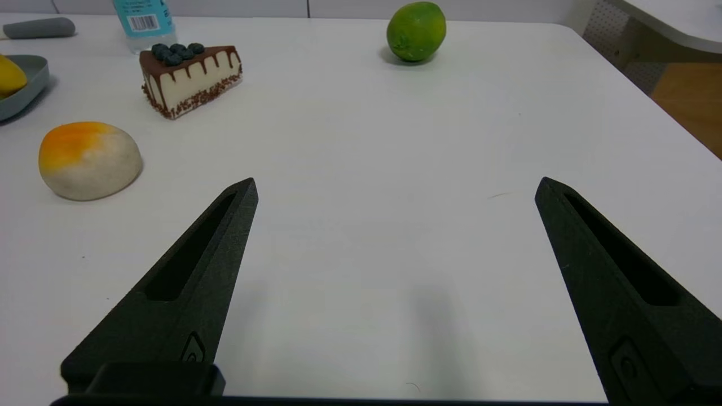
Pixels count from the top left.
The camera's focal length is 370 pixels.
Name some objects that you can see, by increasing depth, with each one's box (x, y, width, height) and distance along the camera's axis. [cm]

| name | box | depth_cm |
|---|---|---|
| orange and white bun | [38, 122, 104, 79] | 25.5 |
| chocolate cake slice | [139, 46, 103, 73] | 33.6 |
| gray plate | [0, 55, 50, 66] | 40.0 |
| green lime | [386, 2, 60, 59] | 40.9 |
| gray cylindrical object | [3, 17, 73, 22] | 49.8 |

